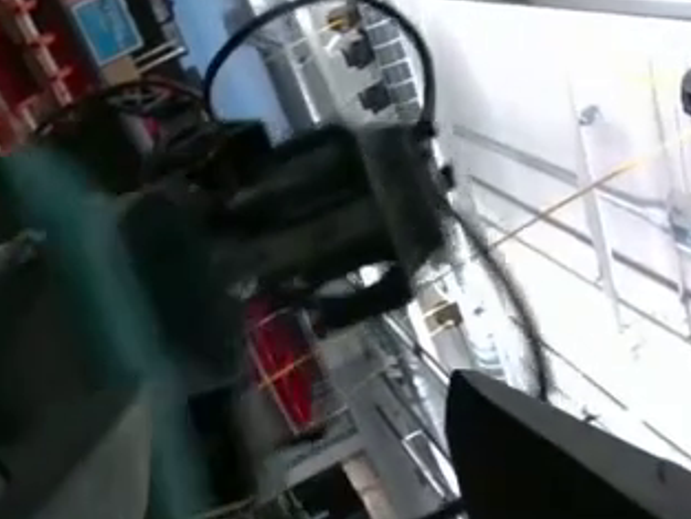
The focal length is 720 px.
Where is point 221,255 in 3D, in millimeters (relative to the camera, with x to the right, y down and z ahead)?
(-35, -1, 200)

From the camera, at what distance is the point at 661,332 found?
403.5cm

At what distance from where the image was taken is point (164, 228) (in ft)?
0.626

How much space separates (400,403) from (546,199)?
171.0 cm

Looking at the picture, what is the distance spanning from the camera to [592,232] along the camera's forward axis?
13.802 ft

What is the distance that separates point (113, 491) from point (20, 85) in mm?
2231

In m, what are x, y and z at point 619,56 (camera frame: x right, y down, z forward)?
(1.225, -0.926, 3.514)

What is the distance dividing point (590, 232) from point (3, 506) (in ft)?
14.379

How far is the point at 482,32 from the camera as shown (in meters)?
4.303

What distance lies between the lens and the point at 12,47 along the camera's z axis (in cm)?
200.1

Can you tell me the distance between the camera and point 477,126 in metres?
4.800

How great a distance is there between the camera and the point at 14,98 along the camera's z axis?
2016 mm

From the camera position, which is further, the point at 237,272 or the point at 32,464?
the point at 237,272

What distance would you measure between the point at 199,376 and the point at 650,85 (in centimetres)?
360.0

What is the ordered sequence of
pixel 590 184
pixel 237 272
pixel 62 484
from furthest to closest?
pixel 590 184, pixel 237 272, pixel 62 484

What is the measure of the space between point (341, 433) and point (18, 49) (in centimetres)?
371.7

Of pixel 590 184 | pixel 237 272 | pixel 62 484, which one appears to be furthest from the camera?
pixel 590 184

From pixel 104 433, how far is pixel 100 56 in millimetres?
2185

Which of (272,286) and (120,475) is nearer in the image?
(120,475)

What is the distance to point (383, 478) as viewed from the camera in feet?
16.549

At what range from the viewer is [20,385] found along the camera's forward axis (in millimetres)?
144

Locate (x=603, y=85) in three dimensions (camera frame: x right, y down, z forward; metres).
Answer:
(1.213, -0.835, 3.677)

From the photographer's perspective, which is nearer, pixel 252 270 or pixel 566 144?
pixel 252 270
